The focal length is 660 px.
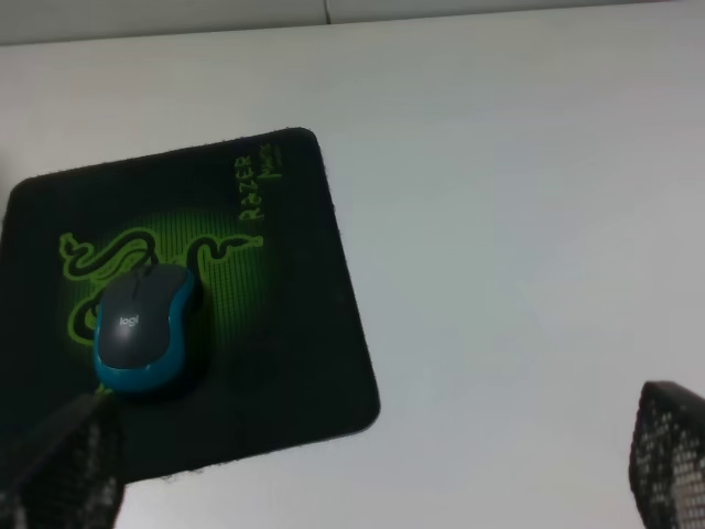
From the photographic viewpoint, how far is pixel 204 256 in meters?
0.471

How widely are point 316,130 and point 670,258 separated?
0.918 feet

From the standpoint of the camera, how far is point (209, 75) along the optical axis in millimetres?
604

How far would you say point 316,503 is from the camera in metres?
0.358

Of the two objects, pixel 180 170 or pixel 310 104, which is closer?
pixel 180 170

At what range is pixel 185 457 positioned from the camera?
380 millimetres

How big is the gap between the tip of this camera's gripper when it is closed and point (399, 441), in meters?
0.264

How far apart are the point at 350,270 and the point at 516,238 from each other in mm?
115

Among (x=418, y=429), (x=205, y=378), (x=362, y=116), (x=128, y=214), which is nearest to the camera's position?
(x=418, y=429)

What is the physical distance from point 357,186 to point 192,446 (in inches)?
8.77

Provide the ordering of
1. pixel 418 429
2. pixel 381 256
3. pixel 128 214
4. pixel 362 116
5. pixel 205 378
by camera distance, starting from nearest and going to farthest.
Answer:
1. pixel 418 429
2. pixel 205 378
3. pixel 381 256
4. pixel 128 214
5. pixel 362 116

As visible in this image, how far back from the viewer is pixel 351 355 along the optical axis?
0.410 meters

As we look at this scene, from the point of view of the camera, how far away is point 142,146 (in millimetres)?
552

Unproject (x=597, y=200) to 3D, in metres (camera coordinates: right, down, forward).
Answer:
(0.173, -0.048, 0.468)

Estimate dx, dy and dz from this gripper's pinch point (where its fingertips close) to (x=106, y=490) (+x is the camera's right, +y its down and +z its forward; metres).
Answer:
(-0.046, 0.007, -0.007)

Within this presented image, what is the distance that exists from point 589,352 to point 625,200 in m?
0.129

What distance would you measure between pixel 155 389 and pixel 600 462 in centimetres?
25.4

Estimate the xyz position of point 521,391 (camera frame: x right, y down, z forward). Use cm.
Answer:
(9.9, 7.1, 38.5)

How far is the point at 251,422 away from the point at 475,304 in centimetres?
15.7

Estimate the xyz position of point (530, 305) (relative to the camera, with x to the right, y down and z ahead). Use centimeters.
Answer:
(11.4, 2.3, 42.0)

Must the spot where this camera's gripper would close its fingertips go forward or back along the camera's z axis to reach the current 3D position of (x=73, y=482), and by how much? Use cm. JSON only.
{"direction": "back", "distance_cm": 1.8}

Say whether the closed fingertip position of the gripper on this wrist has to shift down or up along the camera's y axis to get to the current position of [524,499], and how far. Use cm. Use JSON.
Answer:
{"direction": "down", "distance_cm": 8.9}

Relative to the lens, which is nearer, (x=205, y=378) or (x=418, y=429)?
(x=418, y=429)

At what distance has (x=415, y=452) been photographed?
0.369 metres

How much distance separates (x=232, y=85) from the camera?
59.1cm

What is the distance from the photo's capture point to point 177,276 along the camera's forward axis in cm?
43.0

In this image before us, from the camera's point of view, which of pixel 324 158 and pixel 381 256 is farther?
pixel 324 158
